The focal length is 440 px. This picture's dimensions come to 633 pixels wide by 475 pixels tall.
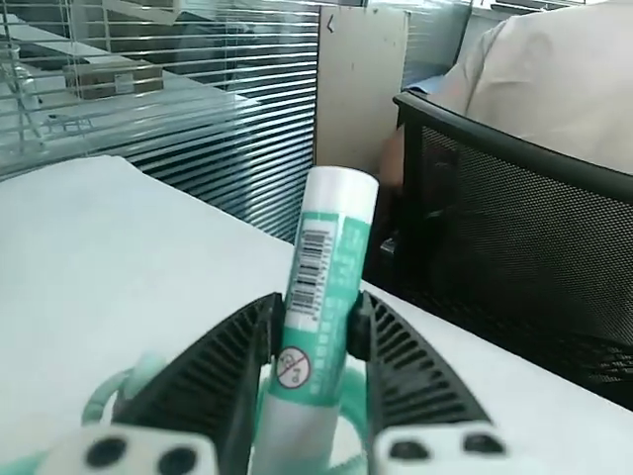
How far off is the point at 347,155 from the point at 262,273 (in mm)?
831

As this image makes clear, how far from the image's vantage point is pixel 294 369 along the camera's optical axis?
0.13 metres

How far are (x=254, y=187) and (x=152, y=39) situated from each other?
0.41 m

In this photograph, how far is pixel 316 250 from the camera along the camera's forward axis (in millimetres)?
135

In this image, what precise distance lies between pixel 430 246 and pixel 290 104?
53.0cm

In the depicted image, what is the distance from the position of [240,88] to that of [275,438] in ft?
2.95

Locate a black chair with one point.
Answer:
(514,238)

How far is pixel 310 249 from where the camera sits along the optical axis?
136mm

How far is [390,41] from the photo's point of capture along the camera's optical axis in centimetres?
122.1

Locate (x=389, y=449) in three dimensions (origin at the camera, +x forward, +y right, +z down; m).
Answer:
(0.076, 0.011, 0.036)

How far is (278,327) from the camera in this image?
0.440 ft

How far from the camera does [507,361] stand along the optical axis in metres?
0.41

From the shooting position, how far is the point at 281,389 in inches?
5.32

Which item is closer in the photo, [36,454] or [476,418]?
[476,418]

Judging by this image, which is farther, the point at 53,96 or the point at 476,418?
the point at 53,96

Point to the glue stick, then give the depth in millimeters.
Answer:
[325,282], 134 millimeters

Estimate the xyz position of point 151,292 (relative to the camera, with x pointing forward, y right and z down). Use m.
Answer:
(0.423, -0.165, 0.052)

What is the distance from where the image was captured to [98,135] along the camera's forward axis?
2.362 ft
